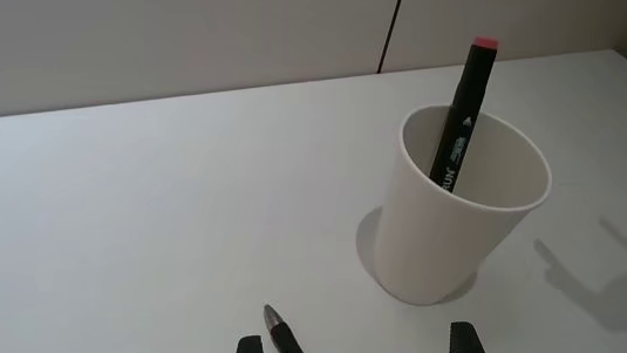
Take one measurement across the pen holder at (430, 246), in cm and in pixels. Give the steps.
True span ≈ 12.3 cm
Opposite edges: (372, 264), (510, 124)
Span in the image = √((510 − 372)² + (264 − 124)²) = 197 px
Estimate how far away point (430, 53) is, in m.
0.523
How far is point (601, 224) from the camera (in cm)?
40.7
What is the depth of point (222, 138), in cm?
37.2
